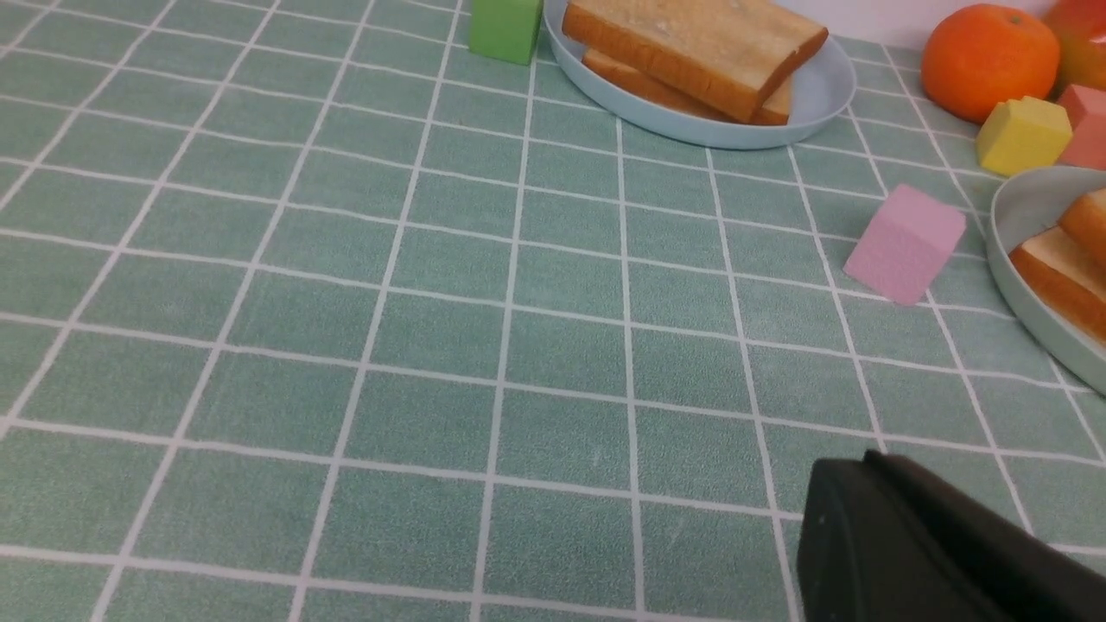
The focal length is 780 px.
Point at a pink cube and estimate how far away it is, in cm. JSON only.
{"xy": [904, 241], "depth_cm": 33.9}
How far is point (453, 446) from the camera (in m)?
0.253
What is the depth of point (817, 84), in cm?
47.6
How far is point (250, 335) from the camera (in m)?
0.269
